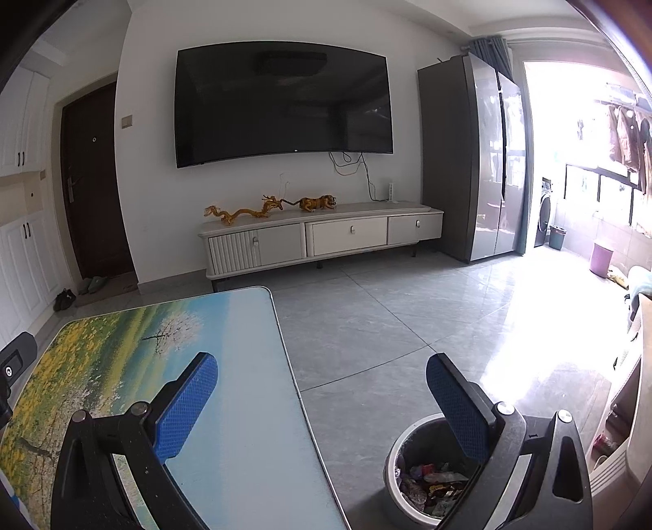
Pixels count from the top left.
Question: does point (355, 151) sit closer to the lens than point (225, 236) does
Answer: no

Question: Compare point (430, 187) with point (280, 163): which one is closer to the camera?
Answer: point (280, 163)

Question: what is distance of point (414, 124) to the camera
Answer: ~1.79m

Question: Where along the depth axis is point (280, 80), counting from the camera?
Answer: ~1.26m

